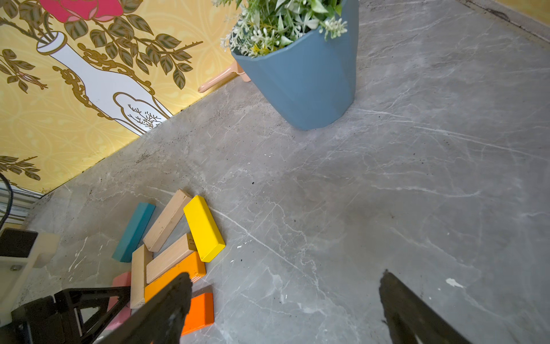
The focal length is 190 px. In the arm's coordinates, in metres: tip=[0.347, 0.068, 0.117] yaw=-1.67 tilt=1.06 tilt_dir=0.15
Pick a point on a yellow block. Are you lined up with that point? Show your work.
Yellow block: pixel (209, 241)
Where the gripper would land if lowered straight down: (331, 291)
Offset right in the image ≈ -0.147 m
Offset up in the image ≈ 0.052 m
Image right, in the arm's axes = (cos(yaw), sin(yaw)) = (cos(-1.67), sin(-1.67)) = (-0.099, -0.995)
Image up, in the arm's axes = (-sin(yaw), cos(yaw)) = (0.995, -0.099)
Move = offset right * image right + offset up * image up = -0.147 * (-0.099, -0.995) + 0.052 * (0.995, -0.099) = (0.066, 0.141) m
Goal = tip + move = (0.347, 0.068) + (0.066, 0.141) = (0.413, 0.209) m
Distance to move = sqrt(0.066^2 + 0.141^2) = 0.156 m
Lined up (within 0.02 m)? 0.156 >= 0.02, so no
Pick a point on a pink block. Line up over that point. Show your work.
Pink block: pixel (123, 280)
Where the gripper would land if lowered straight down: (331, 291)
Offset right in the image ≈ -0.303 m
Offset up in the image ≈ 0.014 m
Image right, in the arm's axes = (cos(yaw), sin(yaw)) = (cos(-1.67), sin(-1.67)) = (-0.099, -0.995)
Image up, in the arm's axes = (-sin(yaw), cos(yaw)) = (0.995, -0.099)
Move = offset right * image right + offset up * image up = -0.303 * (-0.099, -0.995) + 0.014 * (0.995, -0.099) = (0.044, 0.300) m
Goal = tip + move = (0.347, 0.068) + (0.044, 0.300) = (0.391, 0.368) m
Distance to move = sqrt(0.044^2 + 0.300^2) = 0.303 m
Lined up before the move (within 0.02 m)? 0.303 >= 0.02, so no
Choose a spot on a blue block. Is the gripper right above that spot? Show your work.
Blue block: pixel (140, 219)
Where the gripper would land if lowered straight down: (331, 291)
Offset right in the image ≈ -0.307 m
Offset up in the image ≈ 0.100 m
Image right, in the arm's axes = (cos(yaw), sin(yaw)) = (cos(-1.67), sin(-1.67)) = (-0.099, -0.995)
Image up, in the arm's axes = (-sin(yaw), cos(yaw)) = (0.995, -0.099)
Move = offset right * image right + offset up * image up = -0.307 * (-0.099, -0.995) + 0.100 * (0.995, -0.099) = (0.130, 0.296) m
Goal = tip + move = (0.347, 0.068) + (0.130, 0.296) = (0.477, 0.364) m
Distance to move = sqrt(0.130^2 + 0.296^2) = 0.323 m
Lined up (within 0.02 m)? 0.323 >= 0.02, so no
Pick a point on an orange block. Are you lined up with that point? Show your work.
Orange block: pixel (199, 318)
Where the gripper would land if lowered straight down: (331, 291)
Offset right in the image ≈ -0.144 m
Offset up in the image ≈ -0.024 m
Image right, in the arm's axes = (cos(yaw), sin(yaw)) = (cos(-1.67), sin(-1.67)) = (-0.099, -0.995)
Image up, in the arm's axes = (-sin(yaw), cos(yaw)) = (0.995, -0.099)
Move = offset right * image right + offset up * image up = -0.144 * (-0.099, -0.995) + (-0.024) * (0.995, -0.099) = (-0.010, 0.146) m
Goal = tip + move = (0.347, 0.068) + (-0.010, 0.146) = (0.337, 0.214) m
Distance to move = sqrt((-0.010)^2 + 0.146^2) = 0.146 m
Lined up (within 0.02 m)? 0.146 >= 0.02, so no
